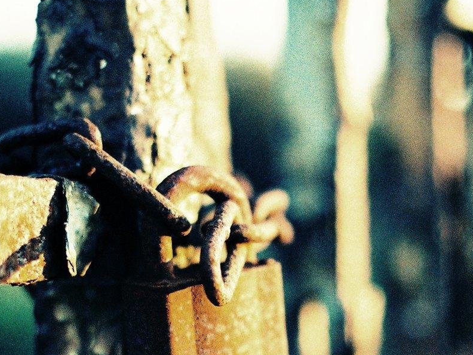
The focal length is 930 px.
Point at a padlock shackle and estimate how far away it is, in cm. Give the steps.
Location: (183, 192)
Edge pixels: (144, 253), (226, 174)
Span in the image = √((226 − 144)² + (253 − 174)²) = 114 px
Physical span ≈ 3.2 cm
Distance = focal length × physical span / span in the image = 930 × 3.2 / 114 = 26.1 cm
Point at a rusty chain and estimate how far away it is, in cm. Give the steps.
Location: (159, 203)
Edge pixels: (6, 132), (288, 242)
Span in the image = √((288 − 6)² + (242 − 132)²) = 303 px
Physical span ≈ 8.4 cm
Distance = focal length × physical span / span in the image = 930 × 8.4 / 303 = 25.8 cm
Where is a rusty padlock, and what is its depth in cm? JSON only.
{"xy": [193, 316], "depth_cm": 26.1}
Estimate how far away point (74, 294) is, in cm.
27.7
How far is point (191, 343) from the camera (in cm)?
26.1
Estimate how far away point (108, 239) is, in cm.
26.6
